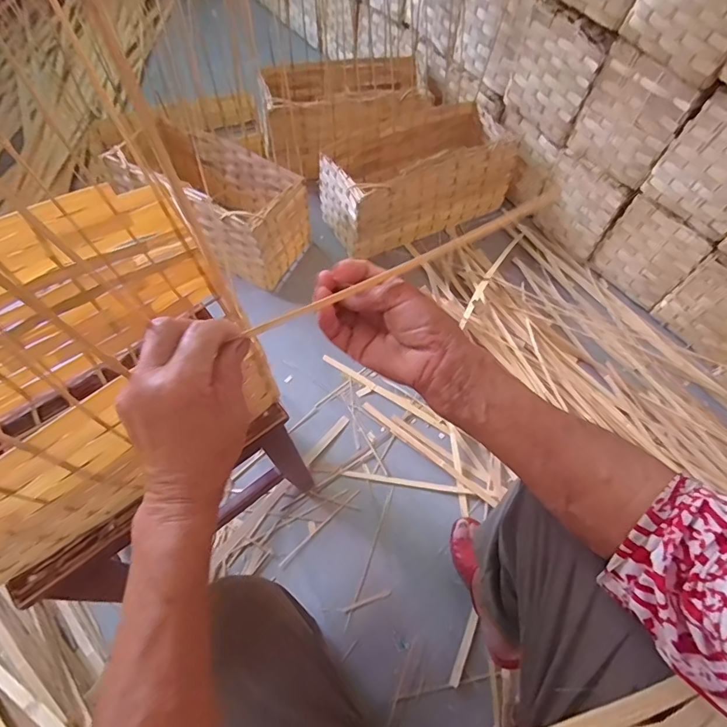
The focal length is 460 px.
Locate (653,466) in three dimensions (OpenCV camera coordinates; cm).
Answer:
(20.4, 7.3, 32.3)

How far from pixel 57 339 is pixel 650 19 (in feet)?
3.387

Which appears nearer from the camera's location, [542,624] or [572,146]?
[542,624]

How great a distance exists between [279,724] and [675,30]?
108.1cm

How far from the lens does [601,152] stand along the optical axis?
3.131 ft

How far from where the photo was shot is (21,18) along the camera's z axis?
147.3 cm

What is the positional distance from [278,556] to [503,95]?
1.125 m

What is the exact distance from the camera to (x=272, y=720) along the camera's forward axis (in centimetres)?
35.2

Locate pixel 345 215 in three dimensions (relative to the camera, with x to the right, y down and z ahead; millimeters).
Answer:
(-42, -336, 1039)

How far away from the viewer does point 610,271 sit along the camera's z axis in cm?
107.3

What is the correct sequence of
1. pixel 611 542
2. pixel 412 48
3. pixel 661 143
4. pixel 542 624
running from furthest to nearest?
pixel 412 48, pixel 661 143, pixel 542 624, pixel 611 542

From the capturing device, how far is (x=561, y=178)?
108.0cm

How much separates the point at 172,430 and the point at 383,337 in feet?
0.572

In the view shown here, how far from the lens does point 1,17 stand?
1.459 m

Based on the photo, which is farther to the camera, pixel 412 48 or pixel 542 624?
pixel 412 48

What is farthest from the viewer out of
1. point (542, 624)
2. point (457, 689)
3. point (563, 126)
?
point (563, 126)

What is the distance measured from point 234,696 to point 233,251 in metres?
0.849

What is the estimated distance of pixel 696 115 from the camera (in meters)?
0.797

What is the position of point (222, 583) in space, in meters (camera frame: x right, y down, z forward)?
(-0.123, 0.192, 0.401)

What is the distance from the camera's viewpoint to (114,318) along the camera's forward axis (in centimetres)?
54.5

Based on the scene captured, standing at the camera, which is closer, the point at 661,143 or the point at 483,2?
the point at 661,143

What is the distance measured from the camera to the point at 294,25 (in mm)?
1581

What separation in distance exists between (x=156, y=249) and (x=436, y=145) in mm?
894
